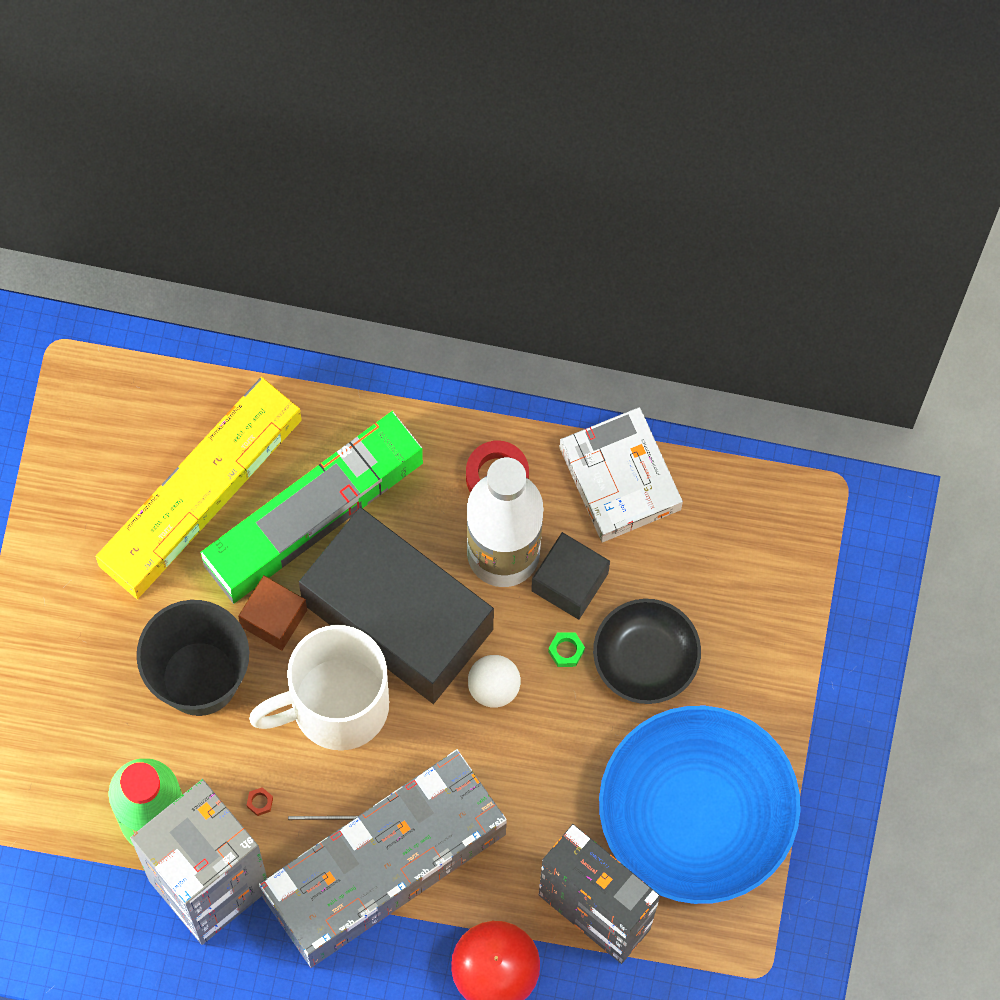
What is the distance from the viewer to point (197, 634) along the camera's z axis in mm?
3243

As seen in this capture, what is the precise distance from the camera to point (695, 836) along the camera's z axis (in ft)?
10.57

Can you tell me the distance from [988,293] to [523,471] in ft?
3.78

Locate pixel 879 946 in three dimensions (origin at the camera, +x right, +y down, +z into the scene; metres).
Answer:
(0.371, 0.437, 3.916)

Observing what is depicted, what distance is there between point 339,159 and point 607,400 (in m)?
0.54

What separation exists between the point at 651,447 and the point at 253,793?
0.43 metres

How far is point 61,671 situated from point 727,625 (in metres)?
0.54

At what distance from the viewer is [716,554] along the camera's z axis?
10.789ft

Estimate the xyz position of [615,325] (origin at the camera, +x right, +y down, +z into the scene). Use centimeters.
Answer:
(11.3, -17.1, 392.8)

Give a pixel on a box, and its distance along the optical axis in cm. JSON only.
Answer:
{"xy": [201, 861], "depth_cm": 301.7}

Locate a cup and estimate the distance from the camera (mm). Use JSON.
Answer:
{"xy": [193, 656], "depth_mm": 3257}

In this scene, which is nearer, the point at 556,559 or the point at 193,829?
the point at 193,829

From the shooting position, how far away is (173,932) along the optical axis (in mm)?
3203

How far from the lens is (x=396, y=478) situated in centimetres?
328.7

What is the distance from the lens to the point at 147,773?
308.0cm

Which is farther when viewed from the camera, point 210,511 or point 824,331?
point 824,331

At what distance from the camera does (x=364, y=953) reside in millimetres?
3200

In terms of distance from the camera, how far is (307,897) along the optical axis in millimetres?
3141

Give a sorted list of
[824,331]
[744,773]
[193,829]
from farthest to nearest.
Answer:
[824,331], [744,773], [193,829]
